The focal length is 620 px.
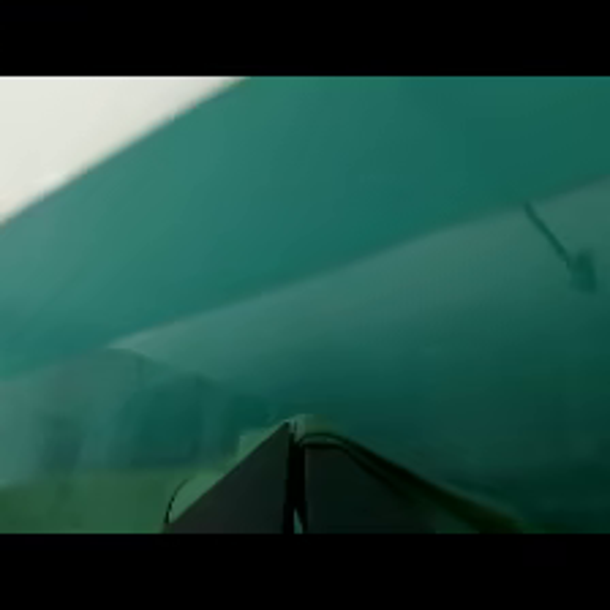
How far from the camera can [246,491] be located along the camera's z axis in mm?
145

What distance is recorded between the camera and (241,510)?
135mm

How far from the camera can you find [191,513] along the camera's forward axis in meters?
0.134

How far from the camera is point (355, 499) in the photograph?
140mm

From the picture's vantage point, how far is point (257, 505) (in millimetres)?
138

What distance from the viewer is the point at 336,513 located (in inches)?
5.31

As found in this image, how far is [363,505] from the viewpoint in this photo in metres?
0.137

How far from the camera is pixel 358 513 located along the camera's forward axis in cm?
13.3
